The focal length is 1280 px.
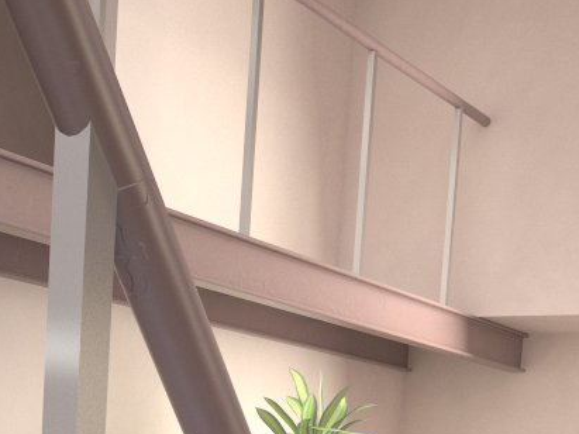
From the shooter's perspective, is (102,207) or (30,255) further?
(30,255)

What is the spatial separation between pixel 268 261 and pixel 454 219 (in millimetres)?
1673

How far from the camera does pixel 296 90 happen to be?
6.85 metres

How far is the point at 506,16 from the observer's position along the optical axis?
6914 millimetres

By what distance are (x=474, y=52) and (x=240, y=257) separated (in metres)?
2.51

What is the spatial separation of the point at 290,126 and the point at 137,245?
19.3 ft

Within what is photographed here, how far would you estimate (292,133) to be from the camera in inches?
267

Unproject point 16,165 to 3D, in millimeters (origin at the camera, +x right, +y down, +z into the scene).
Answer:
(-798, -143, 3933)

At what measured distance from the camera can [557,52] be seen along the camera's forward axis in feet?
22.1

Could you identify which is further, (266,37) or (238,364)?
(266,37)

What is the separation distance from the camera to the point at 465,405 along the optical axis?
730cm

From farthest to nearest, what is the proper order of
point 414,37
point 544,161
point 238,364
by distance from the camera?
1. point 414,37
2. point 544,161
3. point 238,364

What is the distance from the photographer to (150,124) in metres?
5.81

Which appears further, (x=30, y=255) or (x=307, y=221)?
(x=307, y=221)

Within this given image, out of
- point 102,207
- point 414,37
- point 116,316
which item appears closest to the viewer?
point 102,207

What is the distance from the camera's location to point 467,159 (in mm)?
6860

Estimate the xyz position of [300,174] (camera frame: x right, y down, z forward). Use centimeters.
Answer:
(5, -20, 684)

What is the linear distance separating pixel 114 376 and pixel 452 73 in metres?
2.63

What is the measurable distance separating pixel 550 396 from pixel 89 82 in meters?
6.46

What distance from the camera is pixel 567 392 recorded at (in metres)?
7.01

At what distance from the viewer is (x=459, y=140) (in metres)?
6.55

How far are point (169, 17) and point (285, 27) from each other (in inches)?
37.0

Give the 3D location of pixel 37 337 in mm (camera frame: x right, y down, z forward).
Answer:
(-961, 439, 4954)
